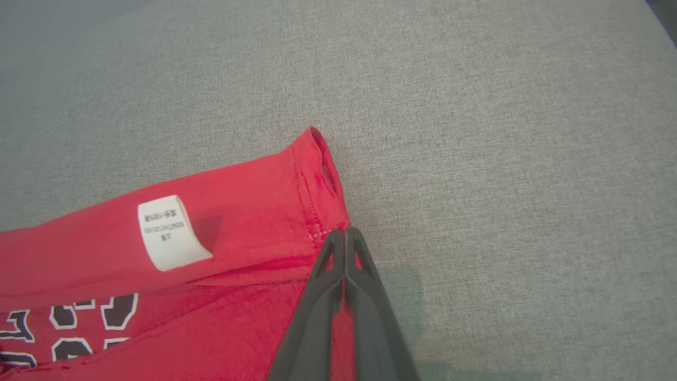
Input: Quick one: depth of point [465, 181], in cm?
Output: 15.0 cm
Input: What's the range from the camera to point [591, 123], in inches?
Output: 5.9 in
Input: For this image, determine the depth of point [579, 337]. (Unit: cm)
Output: 12.6 cm
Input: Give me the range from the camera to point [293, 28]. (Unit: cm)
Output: 20.0 cm
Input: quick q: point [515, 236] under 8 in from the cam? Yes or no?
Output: Yes
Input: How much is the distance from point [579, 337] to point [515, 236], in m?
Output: 0.058 m
